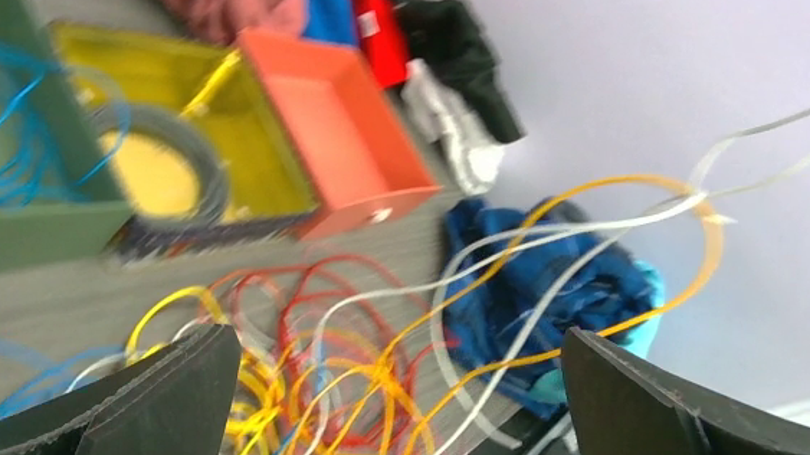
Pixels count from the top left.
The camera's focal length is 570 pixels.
<question>Once the photo is flipped top to bottom, which side of the frame holds the yellow tray @ (158, 71), right or left?</question>
<answer>left</answer>
<question>If you cut the picture in two and binned the half without the part of the green box @ (43, 231), which half, right or left, did you bin?</question>
<answer>right</answer>
